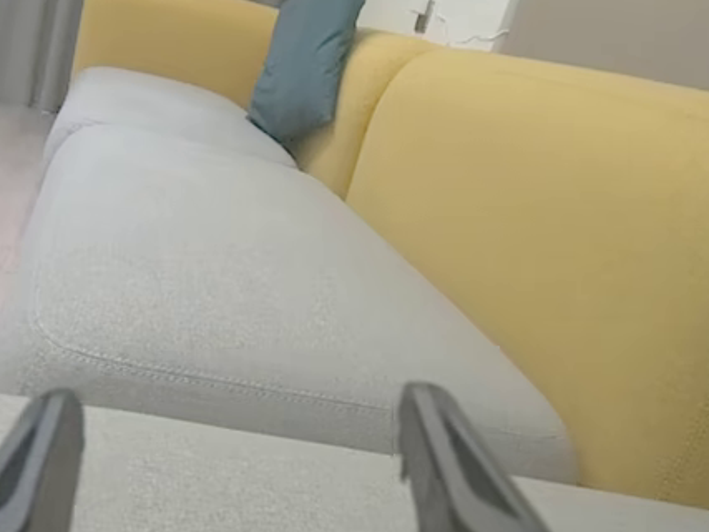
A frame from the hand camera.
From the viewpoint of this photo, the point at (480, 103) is 132 cm away.
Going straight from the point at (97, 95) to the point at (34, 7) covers 178 cm.
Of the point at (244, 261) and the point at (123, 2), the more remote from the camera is the point at (123, 2).
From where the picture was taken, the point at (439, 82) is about 150 cm away.
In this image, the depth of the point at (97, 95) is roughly 202 cm.
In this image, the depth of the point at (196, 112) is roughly 207 cm.
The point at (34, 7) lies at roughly 348 cm from the camera.
